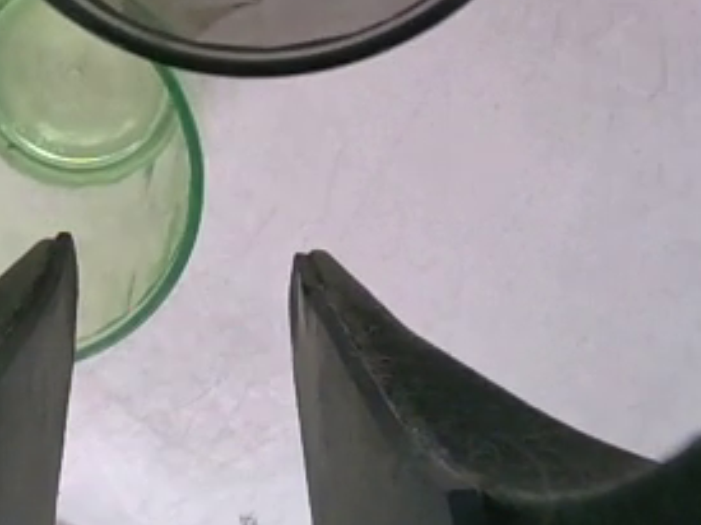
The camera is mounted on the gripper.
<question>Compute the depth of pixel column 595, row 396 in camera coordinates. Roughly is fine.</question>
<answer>311mm</answer>
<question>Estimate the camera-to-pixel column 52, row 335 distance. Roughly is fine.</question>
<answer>120mm</answer>
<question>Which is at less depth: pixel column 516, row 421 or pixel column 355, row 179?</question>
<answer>Pixel column 516, row 421</answer>
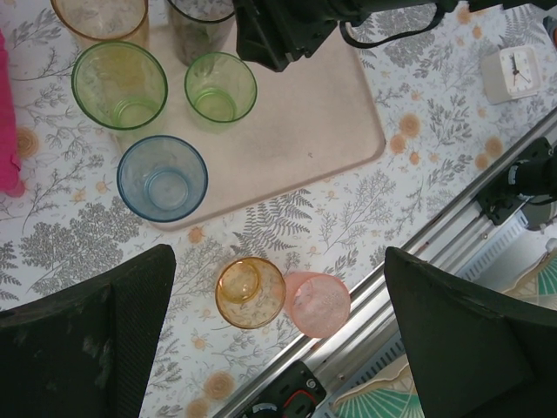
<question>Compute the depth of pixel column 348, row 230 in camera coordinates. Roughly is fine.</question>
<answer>530mm</answer>
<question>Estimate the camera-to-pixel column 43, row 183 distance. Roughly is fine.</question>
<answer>420mm</answer>
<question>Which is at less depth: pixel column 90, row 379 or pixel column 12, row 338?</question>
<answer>Pixel column 12, row 338</answer>
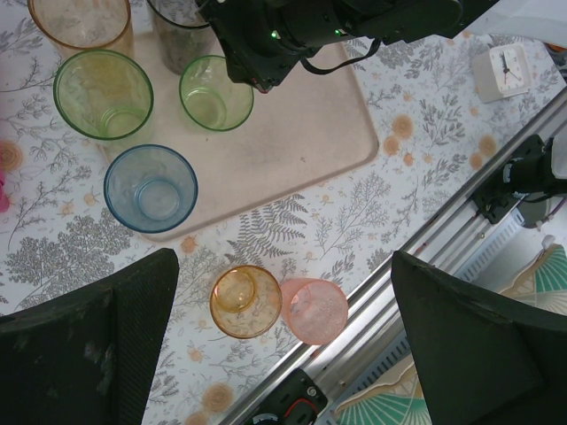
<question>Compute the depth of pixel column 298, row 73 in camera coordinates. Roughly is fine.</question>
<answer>520mm</answer>
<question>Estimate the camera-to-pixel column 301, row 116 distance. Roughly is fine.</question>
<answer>518mm</answer>
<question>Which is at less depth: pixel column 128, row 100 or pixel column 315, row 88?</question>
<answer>Pixel column 128, row 100</answer>
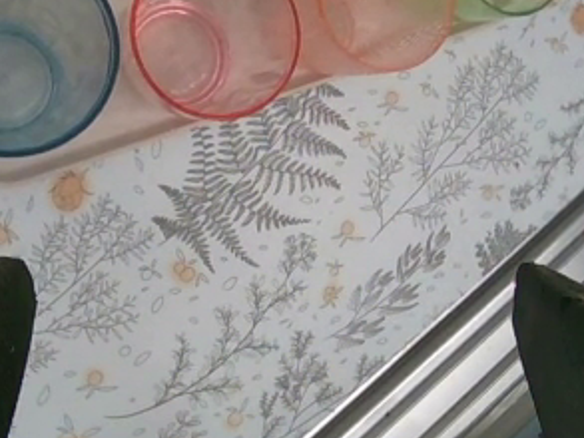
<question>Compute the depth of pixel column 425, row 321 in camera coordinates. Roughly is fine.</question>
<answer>524mm</answer>
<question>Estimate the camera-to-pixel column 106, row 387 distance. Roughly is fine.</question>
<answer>449mm</answer>
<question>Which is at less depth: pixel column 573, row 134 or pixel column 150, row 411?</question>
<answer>Pixel column 150, row 411</answer>
